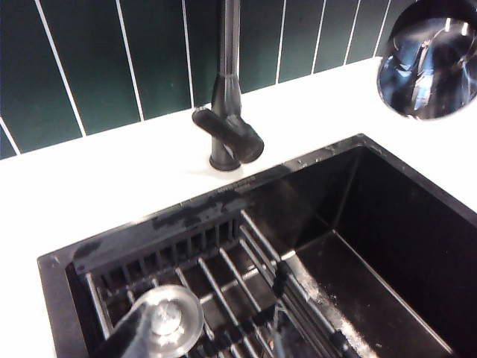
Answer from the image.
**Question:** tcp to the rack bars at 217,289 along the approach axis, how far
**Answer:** 24.0 cm or so.

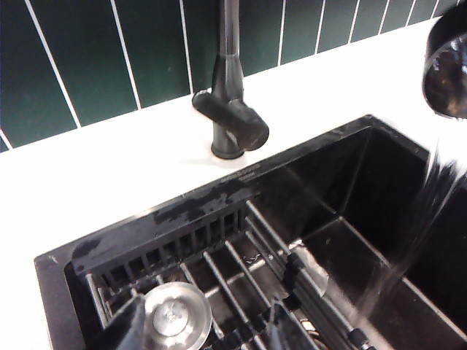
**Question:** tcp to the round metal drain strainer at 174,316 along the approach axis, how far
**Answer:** 17.0 cm or so.

